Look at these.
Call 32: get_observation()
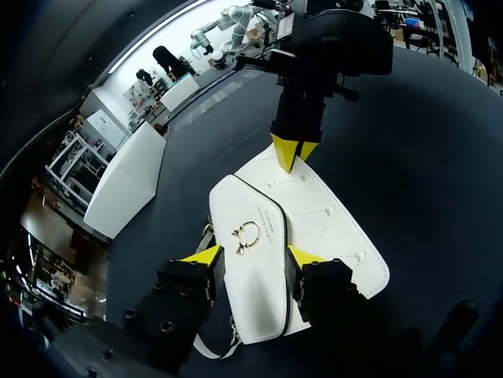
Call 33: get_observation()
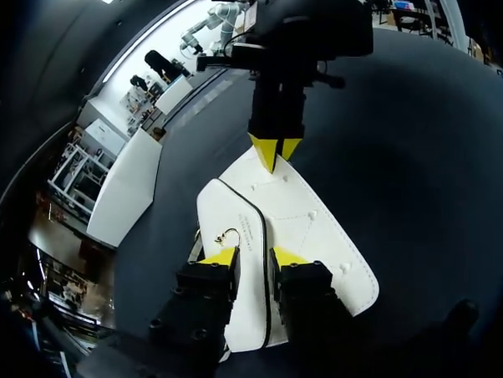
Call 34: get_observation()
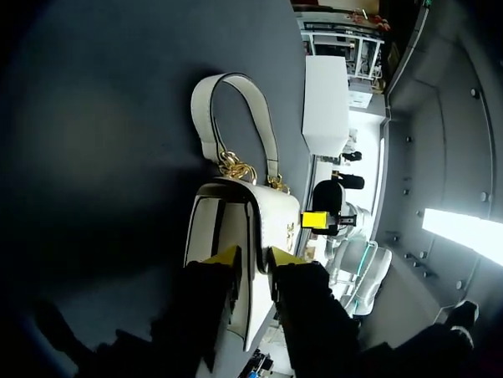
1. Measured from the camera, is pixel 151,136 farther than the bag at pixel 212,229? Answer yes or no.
no
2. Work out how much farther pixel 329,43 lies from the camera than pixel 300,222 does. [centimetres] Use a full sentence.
Seen from the camera, pixel 329,43 lies further off than pixel 300,222 by about 186.7 cm.
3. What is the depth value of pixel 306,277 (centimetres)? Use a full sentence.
The camera sees pixel 306,277 at a depth of 7.7 cm.
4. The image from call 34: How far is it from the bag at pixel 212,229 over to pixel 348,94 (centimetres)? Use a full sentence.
Taking depth into account, the bag at pixel 212,229 and pixel 348,94 are 58.4 cm apart.
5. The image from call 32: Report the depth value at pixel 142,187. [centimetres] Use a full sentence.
Pixel 142,187 sits 43.8 cm from the camera.
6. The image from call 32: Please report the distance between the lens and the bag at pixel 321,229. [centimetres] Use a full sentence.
The distance from the camera to the bag at pixel 321,229 is 13.7 cm.
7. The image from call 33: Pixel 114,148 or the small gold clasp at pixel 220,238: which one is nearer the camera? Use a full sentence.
Between the small gold clasp at pixel 220,238 and pixel 114,148, the nearer to the camera turns out to be the small gold clasp at pixel 220,238.
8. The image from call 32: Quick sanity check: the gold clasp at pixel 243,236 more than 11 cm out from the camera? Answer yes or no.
yes
